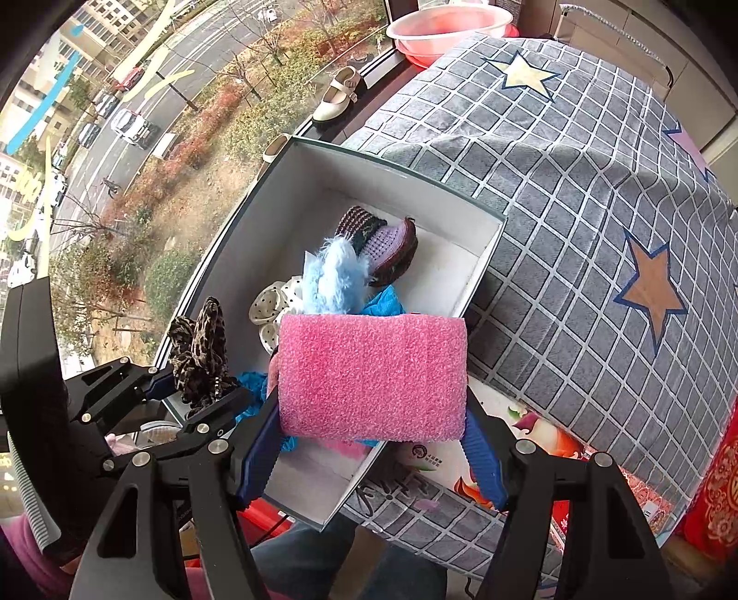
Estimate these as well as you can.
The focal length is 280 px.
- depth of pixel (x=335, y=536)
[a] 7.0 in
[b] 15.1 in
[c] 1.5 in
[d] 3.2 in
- [b] 15.1 in
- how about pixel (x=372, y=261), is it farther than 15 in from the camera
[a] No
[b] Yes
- [a] No
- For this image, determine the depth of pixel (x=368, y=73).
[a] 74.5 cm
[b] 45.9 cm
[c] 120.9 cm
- [a] 74.5 cm
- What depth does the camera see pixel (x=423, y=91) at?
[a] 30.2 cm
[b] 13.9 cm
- [a] 30.2 cm
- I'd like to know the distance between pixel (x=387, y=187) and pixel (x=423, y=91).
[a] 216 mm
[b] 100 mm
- [a] 216 mm
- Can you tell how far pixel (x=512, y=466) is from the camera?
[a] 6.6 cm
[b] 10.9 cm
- [a] 6.6 cm
